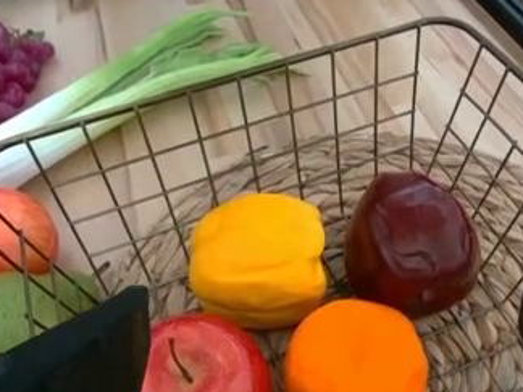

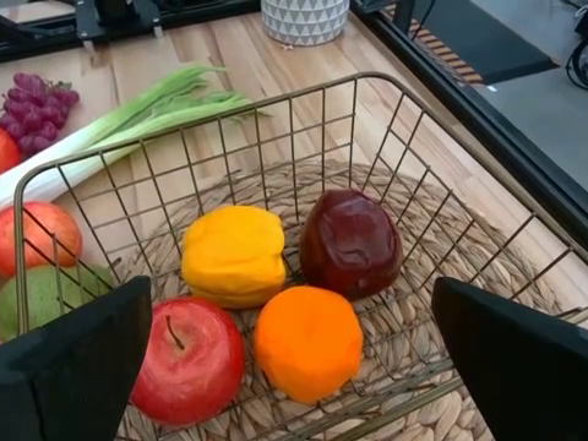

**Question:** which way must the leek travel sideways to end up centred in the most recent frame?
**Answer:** right

